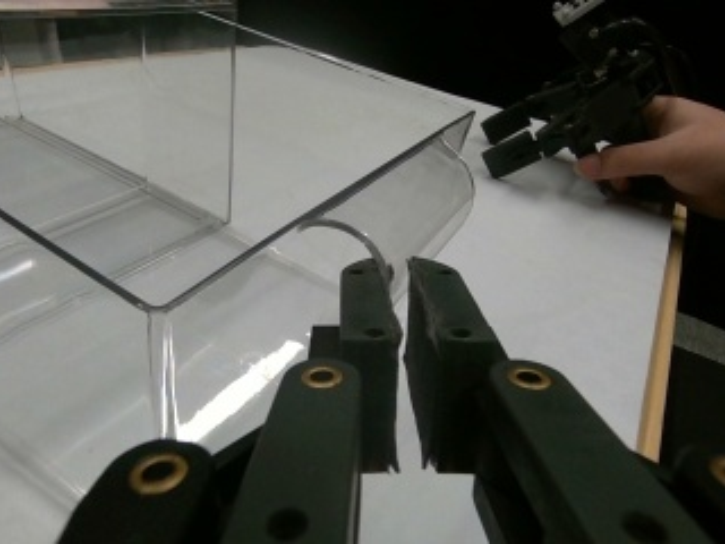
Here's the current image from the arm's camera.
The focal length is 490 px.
* **measured depth of point [513, 277] (centimetres):** 28
* **camera proximity point [182, 121] vs point [499, 189]:** point [182, 121]
* **distance point [182, 121] to point [7, 409] (centimetres):** 14
* **point [495, 166] distance from lens (centimetres):** 39
* **nearer item, point [569, 123] vs point [7, 409]:** point [7, 409]
* **camera-to-point [594, 264] distance (centimetres):** 31
